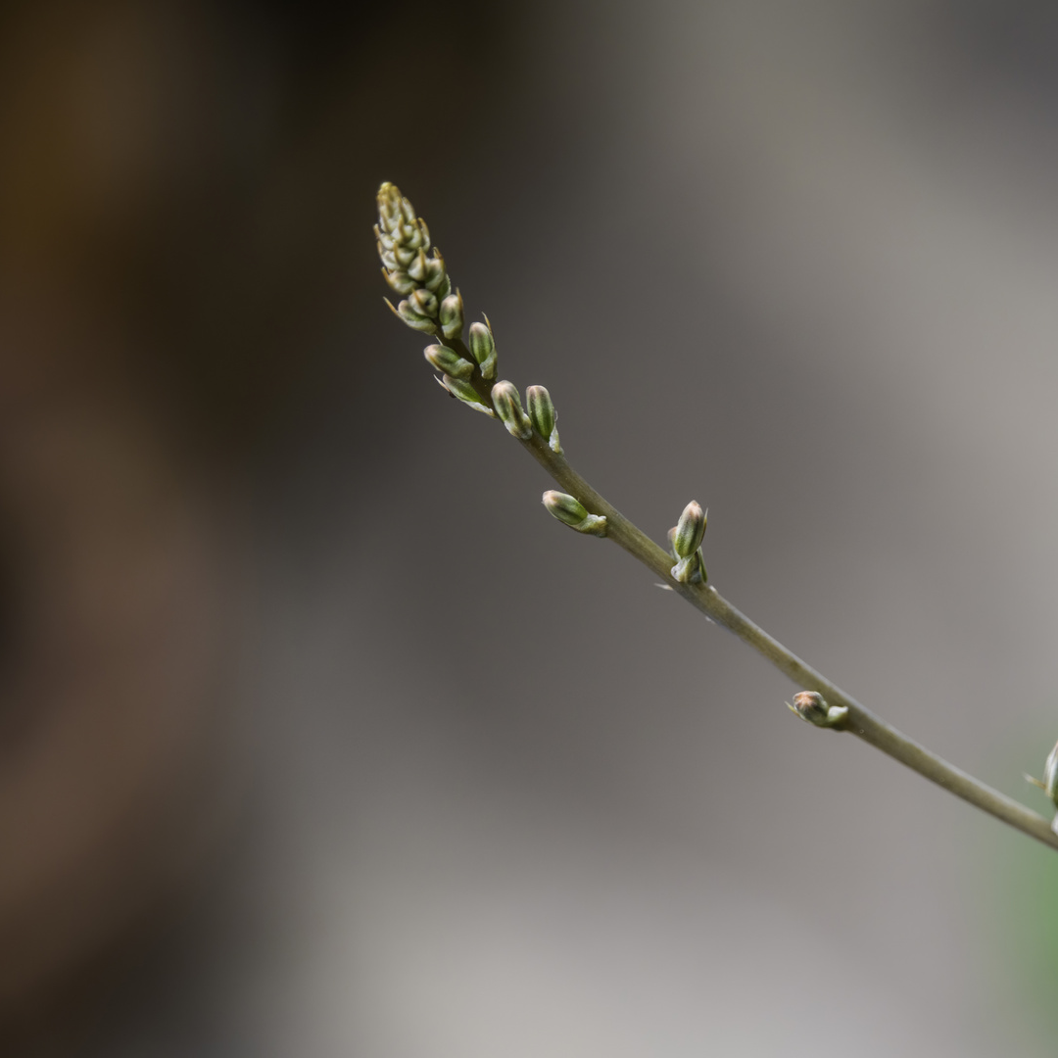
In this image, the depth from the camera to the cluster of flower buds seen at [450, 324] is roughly 3.6 inches.
